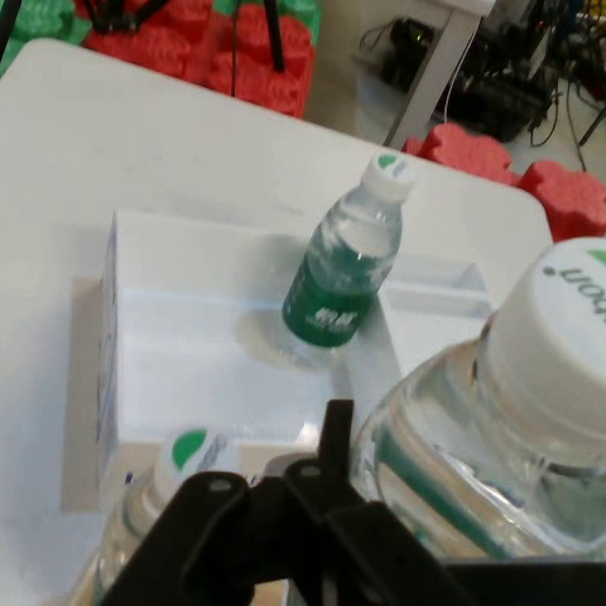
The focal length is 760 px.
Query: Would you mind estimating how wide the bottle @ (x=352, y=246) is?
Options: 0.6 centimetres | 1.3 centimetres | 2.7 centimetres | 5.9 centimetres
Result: 5.9 centimetres
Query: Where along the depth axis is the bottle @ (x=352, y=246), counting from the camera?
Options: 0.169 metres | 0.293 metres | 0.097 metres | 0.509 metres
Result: 0.509 metres
